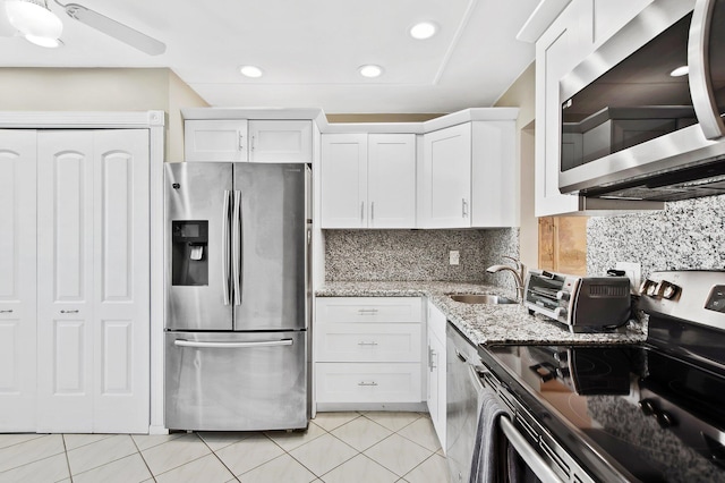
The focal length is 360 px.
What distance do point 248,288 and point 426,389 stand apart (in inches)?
56.9

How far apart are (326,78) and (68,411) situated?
2.83 m

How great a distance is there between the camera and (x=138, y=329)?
7.74ft

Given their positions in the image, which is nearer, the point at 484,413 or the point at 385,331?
the point at 484,413

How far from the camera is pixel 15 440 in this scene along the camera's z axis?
228cm

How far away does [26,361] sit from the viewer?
2.36 meters

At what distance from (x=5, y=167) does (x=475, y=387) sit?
3080 millimetres

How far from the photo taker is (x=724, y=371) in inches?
40.0

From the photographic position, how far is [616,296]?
1.39 metres

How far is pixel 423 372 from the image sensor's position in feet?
8.48

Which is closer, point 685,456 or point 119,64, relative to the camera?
point 685,456

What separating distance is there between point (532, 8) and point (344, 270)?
7.35ft

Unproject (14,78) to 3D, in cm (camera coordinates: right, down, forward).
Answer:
(-231, -108, 237)

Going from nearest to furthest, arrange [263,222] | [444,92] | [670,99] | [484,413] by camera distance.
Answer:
[670,99]
[484,413]
[263,222]
[444,92]

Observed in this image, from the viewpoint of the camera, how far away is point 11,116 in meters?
2.30

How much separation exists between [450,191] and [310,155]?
109 cm

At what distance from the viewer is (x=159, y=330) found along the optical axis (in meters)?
2.36

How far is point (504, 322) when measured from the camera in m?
1.57

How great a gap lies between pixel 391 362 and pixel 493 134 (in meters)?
1.83

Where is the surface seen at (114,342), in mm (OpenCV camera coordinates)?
(-1630, 668, 2354)

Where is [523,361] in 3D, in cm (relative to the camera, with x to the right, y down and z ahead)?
(51, 38, 114)

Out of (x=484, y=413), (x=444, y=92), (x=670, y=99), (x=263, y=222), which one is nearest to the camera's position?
(x=670, y=99)
